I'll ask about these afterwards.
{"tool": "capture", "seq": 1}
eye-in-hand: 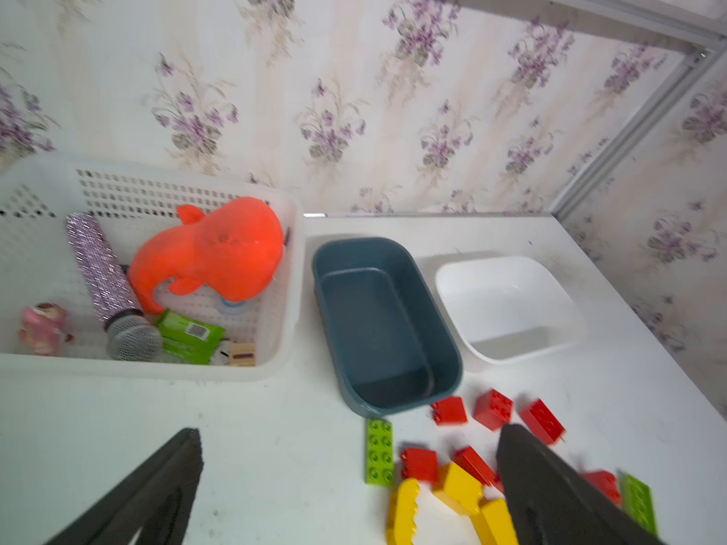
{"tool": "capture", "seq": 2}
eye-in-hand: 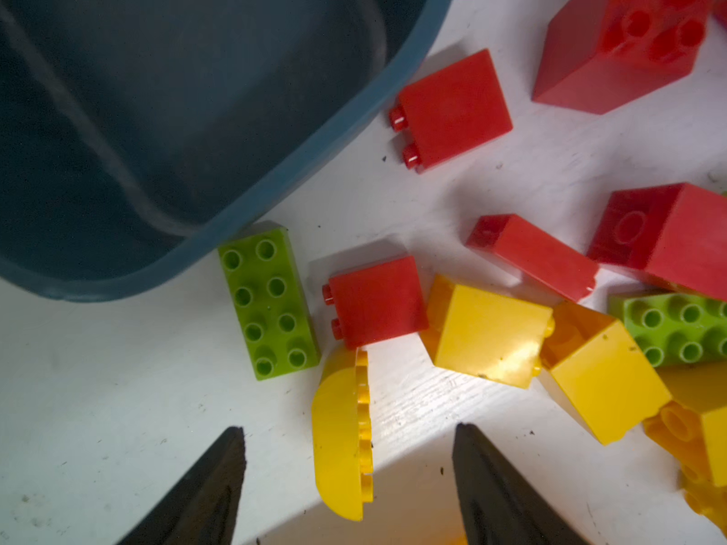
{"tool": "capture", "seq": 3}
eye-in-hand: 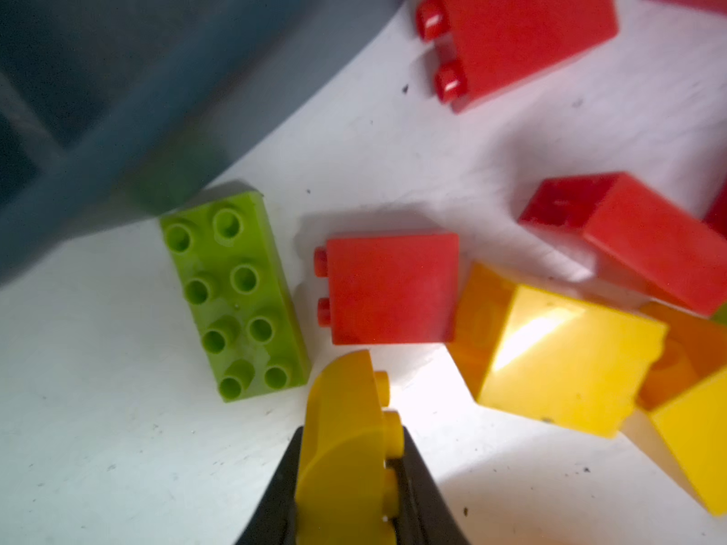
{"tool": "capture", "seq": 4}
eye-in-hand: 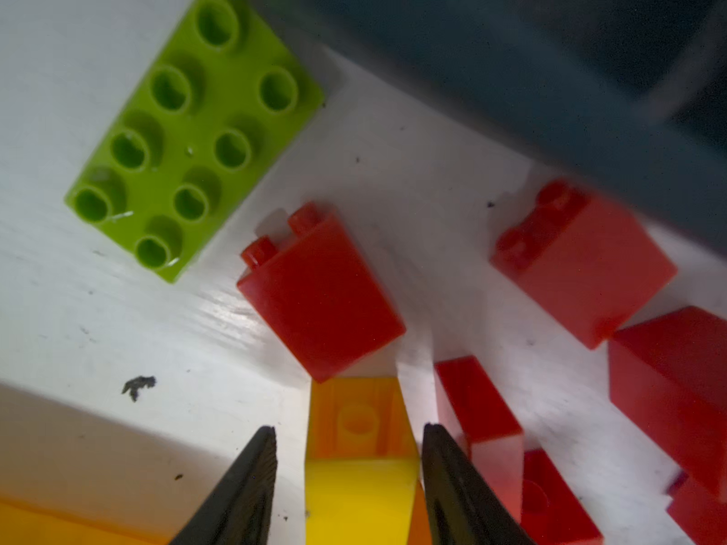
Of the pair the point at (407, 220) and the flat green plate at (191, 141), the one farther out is the point at (407, 220).
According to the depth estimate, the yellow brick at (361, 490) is 8.2 cm from the camera.
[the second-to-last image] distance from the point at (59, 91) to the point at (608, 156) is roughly 17.1 cm
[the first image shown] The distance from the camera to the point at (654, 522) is 40.1 cm.
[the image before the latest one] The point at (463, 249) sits 10.3 cm from the camera.
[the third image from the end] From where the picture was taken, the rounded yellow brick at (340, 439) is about 12.2 cm away.
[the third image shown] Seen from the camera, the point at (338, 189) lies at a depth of 9.9 cm.
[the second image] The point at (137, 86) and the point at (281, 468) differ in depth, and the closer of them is the point at (137, 86).
